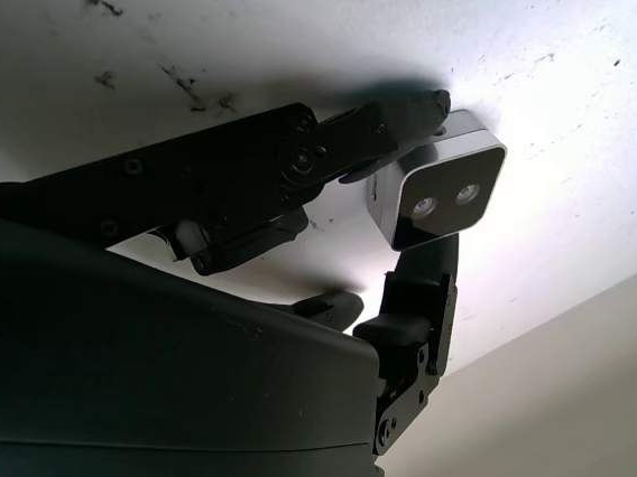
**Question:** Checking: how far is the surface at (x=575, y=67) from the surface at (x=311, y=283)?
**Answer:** 14.1 centimetres

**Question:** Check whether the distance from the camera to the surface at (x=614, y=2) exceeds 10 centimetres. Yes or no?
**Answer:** Yes

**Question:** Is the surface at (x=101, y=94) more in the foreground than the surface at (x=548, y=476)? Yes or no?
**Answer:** Yes

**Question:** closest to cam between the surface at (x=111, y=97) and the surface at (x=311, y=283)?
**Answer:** The surface at (x=111, y=97)

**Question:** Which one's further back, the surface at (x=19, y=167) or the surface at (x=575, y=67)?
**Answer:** The surface at (x=575, y=67)

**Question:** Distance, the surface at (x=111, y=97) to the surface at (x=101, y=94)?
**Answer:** 0.2 centimetres

